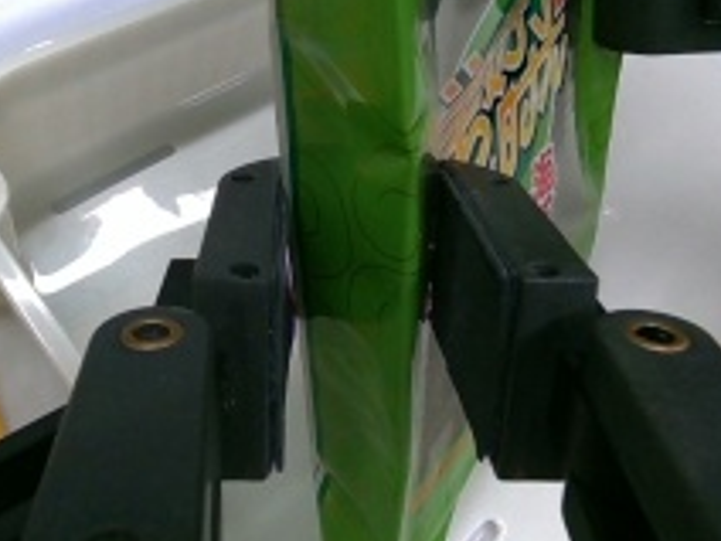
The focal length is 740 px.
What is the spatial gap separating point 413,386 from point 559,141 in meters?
0.078

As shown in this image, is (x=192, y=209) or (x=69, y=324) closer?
(x=69, y=324)

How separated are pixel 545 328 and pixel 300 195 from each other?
3.2 cm

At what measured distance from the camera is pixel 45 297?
16.1 cm

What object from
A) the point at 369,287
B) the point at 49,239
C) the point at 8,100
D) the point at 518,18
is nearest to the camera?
the point at 369,287

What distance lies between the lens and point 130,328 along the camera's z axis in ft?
0.241

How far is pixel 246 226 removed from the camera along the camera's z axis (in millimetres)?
90

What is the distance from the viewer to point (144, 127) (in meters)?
0.182

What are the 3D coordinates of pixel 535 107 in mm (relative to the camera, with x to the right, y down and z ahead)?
(31, -29, 131)

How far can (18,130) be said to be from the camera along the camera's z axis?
151 millimetres

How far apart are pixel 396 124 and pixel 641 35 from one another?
3.05 inches

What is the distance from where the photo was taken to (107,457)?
0.058m

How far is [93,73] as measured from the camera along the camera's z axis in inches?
6.25

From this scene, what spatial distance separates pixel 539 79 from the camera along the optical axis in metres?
0.129

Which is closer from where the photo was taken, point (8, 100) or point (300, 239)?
point (300, 239)

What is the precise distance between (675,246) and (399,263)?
172 mm

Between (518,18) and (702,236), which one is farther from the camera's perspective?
(702,236)

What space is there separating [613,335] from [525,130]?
65 millimetres

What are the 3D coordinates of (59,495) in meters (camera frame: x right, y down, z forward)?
(-0.022, 0.017, 0.054)

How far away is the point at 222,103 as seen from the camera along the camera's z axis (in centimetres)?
19.7

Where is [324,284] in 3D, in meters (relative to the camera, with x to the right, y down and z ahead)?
(-0.005, 0.002, 0.092)

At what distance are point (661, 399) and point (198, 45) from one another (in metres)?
0.148

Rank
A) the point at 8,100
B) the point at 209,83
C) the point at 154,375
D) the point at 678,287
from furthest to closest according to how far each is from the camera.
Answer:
1. the point at 678,287
2. the point at 209,83
3. the point at 8,100
4. the point at 154,375
